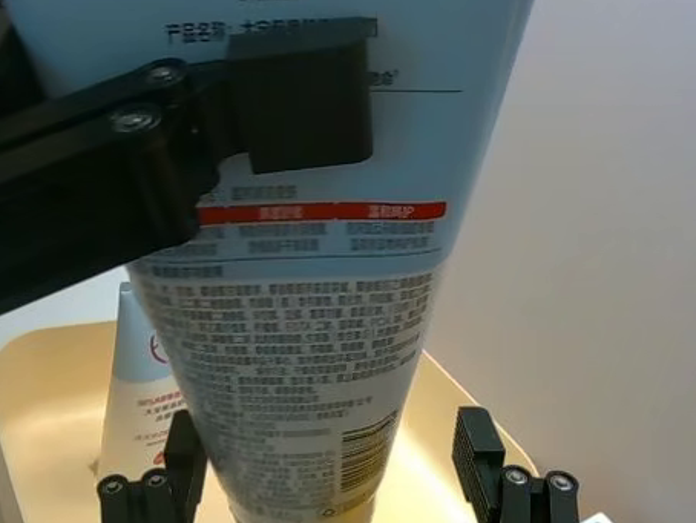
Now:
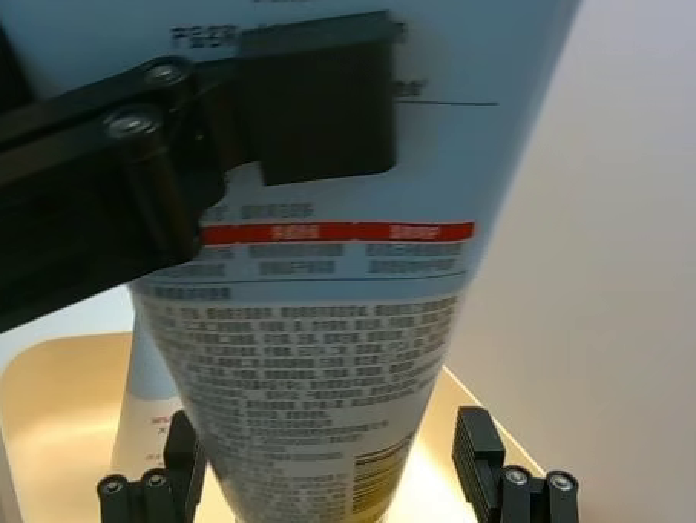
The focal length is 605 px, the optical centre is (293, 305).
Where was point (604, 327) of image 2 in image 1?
[571, 304]
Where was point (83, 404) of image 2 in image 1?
[72, 392]
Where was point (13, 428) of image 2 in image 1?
[5, 417]
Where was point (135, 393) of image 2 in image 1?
[122, 377]
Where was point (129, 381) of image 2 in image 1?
[115, 366]
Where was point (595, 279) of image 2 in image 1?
[562, 259]
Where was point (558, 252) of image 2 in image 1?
[527, 233]
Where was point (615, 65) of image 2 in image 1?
[577, 52]
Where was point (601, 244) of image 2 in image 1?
[567, 225]
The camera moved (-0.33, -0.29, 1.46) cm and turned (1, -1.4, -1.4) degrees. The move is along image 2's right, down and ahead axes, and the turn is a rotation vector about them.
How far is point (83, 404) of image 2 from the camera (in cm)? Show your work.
Match in image 1: (72, 392)
Lens distortion: small
Without the rotation = (72, 392) rotated by (-1, 1.4, 1.4) degrees = (86, 397)
Shift in y = 397 − 404 = -7 px, too small to triangulate
Estimated depth ≈ 43.1 cm
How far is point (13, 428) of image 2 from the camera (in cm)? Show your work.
Match in image 1: (5, 417)
Lens distortion: small
Without the rotation = (5, 417) rotated by (-1, 1.4, 1.4) degrees = (19, 420)
Shift in y = 420 − 428 = -8 px, too small to triangulate
Estimated depth ≈ 39.8 cm
